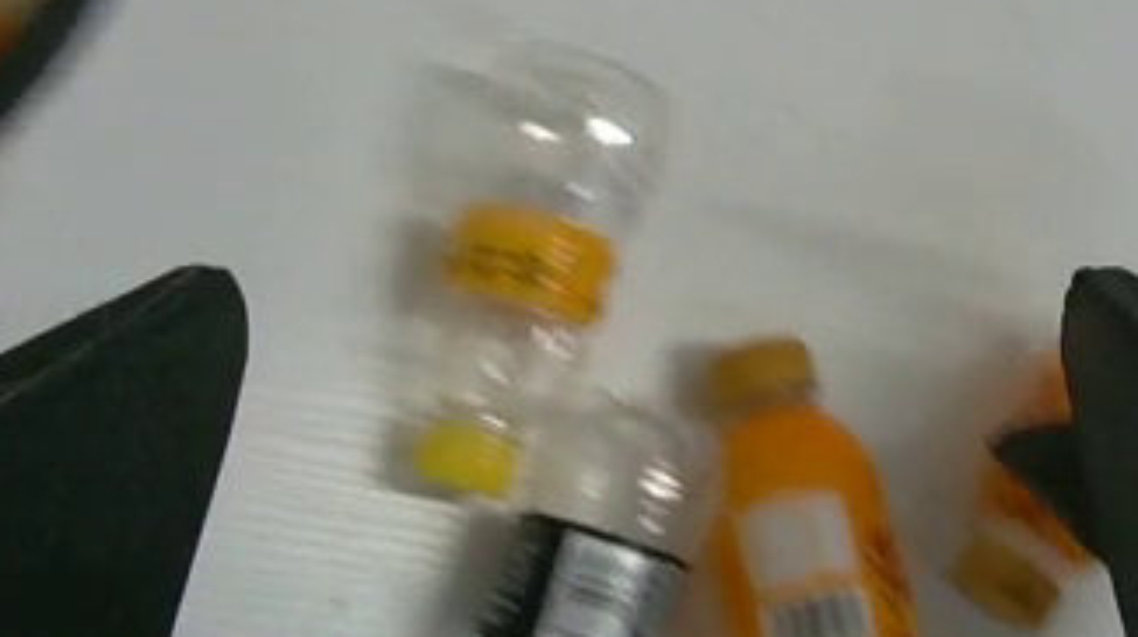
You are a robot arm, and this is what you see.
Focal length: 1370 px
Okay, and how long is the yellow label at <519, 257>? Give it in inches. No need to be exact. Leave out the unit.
2

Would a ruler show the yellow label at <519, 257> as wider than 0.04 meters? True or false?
False.

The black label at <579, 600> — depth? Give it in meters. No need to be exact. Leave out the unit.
0.41

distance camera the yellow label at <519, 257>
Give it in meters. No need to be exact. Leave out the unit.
0.43

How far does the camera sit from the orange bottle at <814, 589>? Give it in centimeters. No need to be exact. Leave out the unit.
43

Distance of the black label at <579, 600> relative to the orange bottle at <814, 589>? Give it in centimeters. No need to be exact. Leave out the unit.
8

